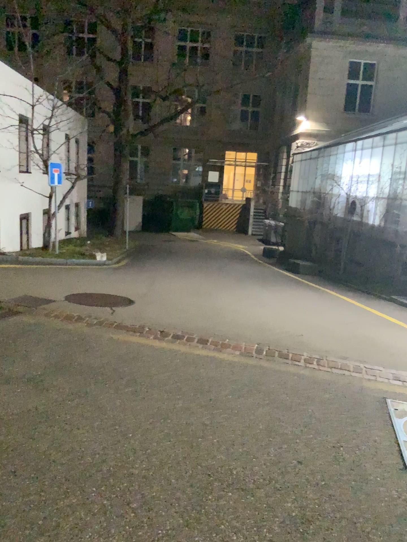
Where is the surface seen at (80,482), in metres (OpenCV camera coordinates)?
(-0.68, 1.21, 2.50)

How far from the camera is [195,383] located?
13.0ft

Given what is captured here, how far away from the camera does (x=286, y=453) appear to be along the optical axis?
301cm

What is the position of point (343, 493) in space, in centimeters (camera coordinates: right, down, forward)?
(82, 134, 264)

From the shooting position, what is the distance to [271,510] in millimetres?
2443

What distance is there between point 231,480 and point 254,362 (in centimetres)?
200

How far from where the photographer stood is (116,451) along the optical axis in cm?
283

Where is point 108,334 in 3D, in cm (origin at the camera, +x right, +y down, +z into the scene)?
(-103, 76, 491)

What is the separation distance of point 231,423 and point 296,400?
0.76m

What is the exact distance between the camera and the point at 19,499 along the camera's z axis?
2326mm

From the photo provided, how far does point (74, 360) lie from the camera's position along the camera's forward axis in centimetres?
415

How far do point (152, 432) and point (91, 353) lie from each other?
58.0 inches

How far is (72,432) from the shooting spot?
2.98 m

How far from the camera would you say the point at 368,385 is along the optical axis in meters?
4.27

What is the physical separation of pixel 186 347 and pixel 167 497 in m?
2.37

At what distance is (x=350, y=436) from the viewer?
330cm
